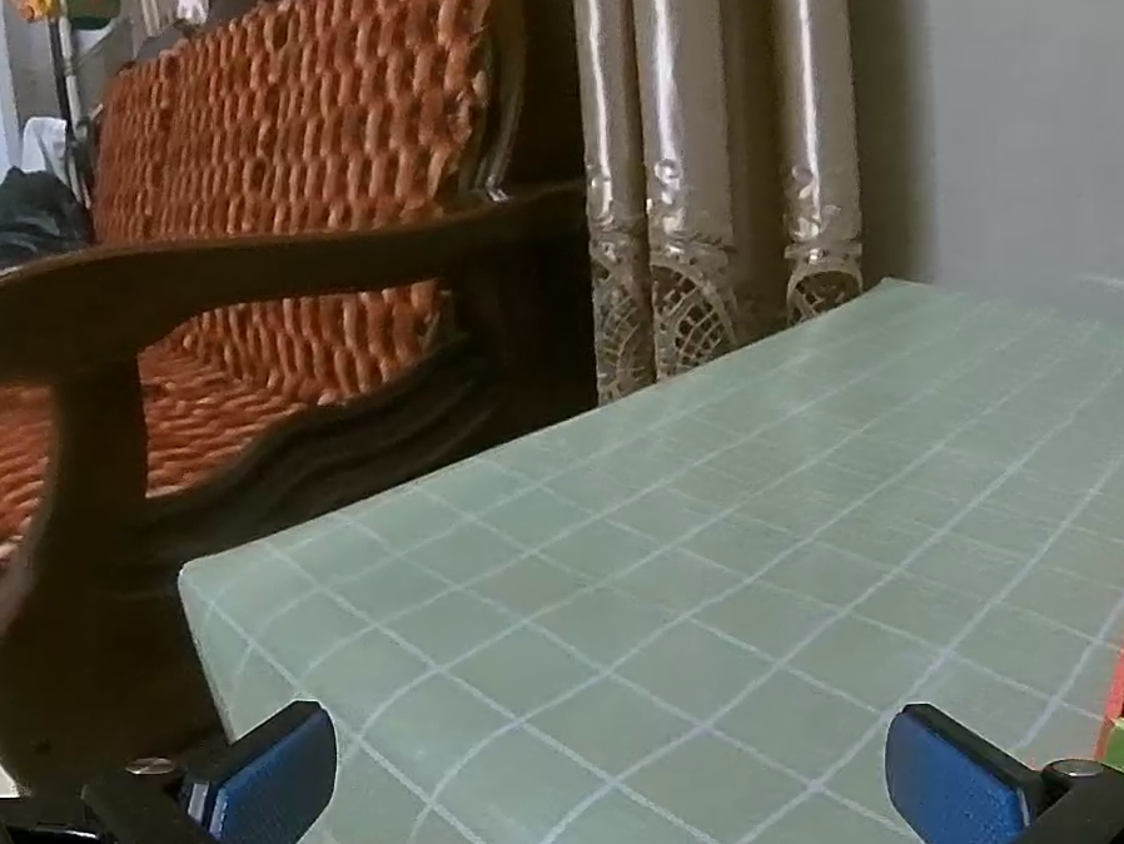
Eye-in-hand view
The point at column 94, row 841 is 10.4 cm above the table.
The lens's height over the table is 17.1 cm.
